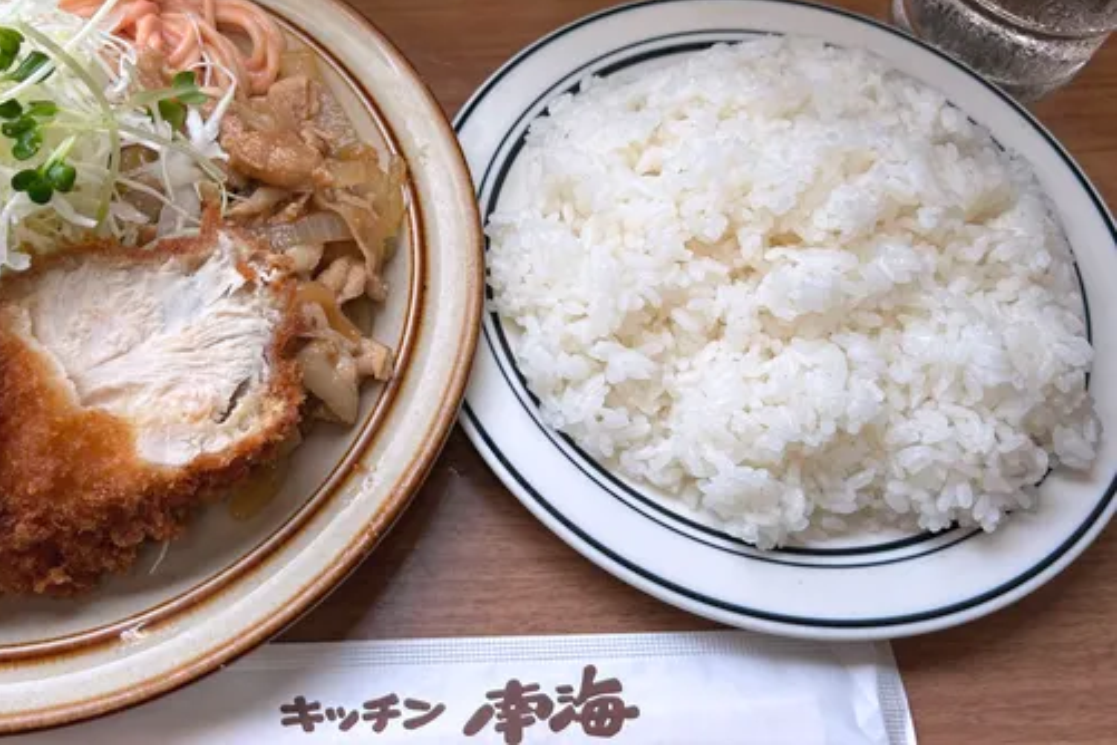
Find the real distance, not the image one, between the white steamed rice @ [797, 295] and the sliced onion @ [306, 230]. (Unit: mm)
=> 135 millimetres
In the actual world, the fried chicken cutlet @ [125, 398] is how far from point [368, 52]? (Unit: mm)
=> 134 millimetres
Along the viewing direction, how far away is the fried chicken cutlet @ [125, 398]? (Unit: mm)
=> 400 millimetres
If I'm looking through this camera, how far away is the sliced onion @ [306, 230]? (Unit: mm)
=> 441 millimetres
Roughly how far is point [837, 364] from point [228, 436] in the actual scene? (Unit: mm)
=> 160 millimetres
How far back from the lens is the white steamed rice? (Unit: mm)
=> 414 millimetres
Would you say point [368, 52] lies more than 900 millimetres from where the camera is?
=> no
